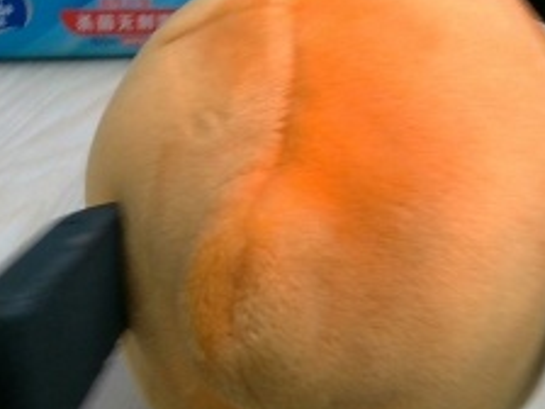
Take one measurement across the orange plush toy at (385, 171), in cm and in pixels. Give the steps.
True size ≈ 8.8 cm
Edge pixels: (153, 404), (537, 21)
Size in the image = √((537 − 153)² + (404 − 21)²) = 542 px
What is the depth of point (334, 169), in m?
0.07
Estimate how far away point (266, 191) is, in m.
0.07
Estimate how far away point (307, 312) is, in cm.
6.6
